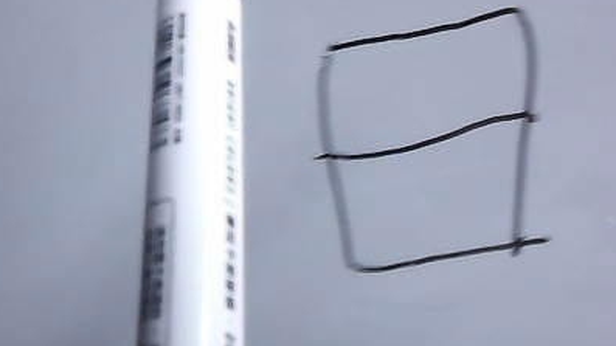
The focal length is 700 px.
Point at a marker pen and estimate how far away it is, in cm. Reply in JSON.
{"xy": [190, 225], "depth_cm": 9.9}
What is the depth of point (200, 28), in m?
0.111
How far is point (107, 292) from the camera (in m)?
0.397
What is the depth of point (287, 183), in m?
0.337
